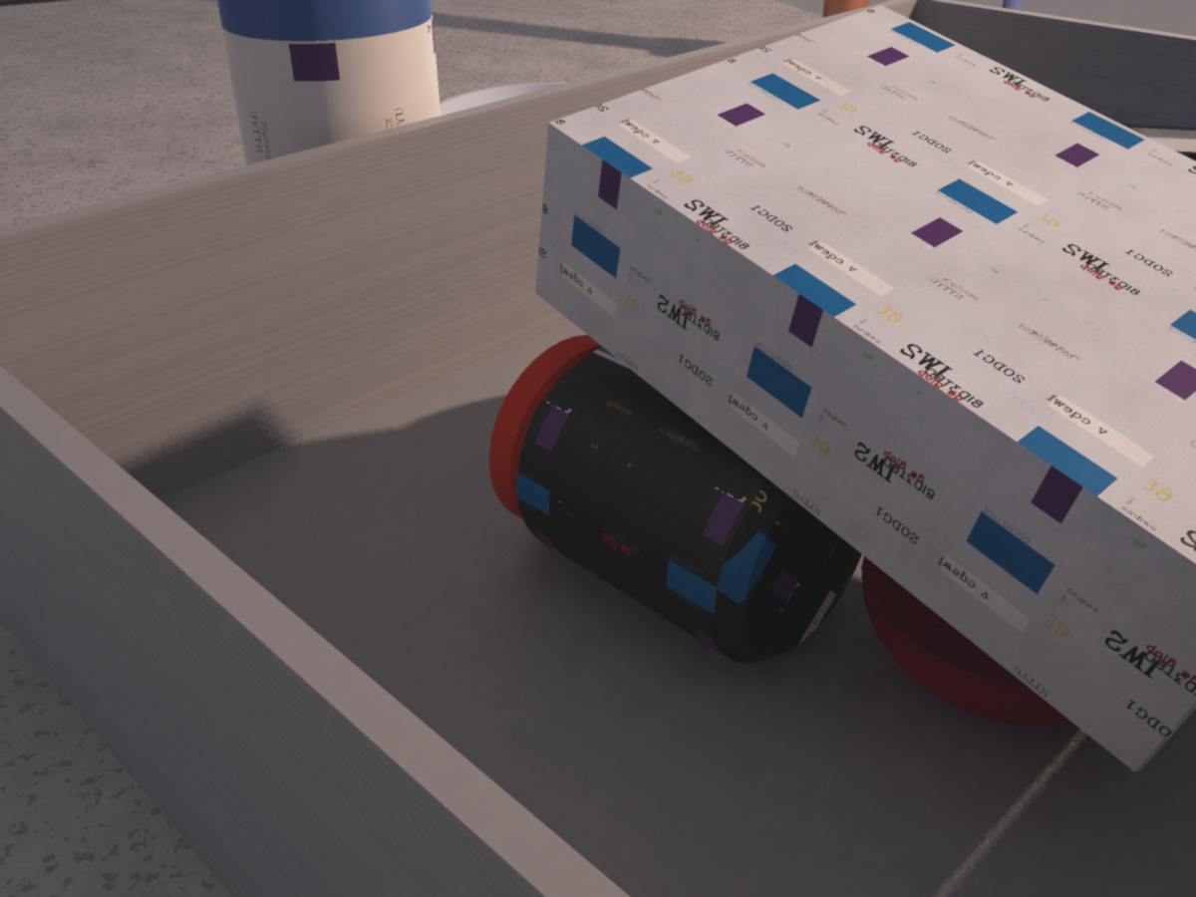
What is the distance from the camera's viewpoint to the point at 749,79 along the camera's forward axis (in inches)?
13.96

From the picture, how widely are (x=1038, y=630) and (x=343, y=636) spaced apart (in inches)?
8.62

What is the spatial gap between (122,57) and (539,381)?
905 millimetres

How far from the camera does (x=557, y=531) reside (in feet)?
1.22

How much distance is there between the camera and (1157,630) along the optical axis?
0.24m

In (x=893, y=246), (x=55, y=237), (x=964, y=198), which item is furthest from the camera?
(x=55, y=237)

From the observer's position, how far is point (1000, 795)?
318mm

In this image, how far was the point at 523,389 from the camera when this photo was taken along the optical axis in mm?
382

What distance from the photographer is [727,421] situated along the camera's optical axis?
1.052 ft

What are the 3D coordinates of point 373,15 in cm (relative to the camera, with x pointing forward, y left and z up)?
(45.1, 8.9, 17.2)

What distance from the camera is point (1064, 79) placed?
2.131 feet

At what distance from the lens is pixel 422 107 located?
1.594 ft

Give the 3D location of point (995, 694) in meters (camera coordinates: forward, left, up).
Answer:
(0.311, -0.109, -0.067)

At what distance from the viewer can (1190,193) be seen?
332 millimetres

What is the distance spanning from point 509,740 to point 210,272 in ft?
0.69

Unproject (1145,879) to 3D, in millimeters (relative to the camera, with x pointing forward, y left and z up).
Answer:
(295, -142, -112)

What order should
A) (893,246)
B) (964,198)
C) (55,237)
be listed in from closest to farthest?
(893,246)
(964,198)
(55,237)

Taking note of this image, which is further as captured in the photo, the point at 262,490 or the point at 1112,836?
the point at 262,490

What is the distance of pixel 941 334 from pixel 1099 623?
7.5 centimetres

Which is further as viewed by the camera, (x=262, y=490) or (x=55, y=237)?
(x=262, y=490)

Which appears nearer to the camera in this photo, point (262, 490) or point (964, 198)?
point (964, 198)

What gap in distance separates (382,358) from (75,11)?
1.03 meters

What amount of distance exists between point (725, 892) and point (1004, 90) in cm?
26.2
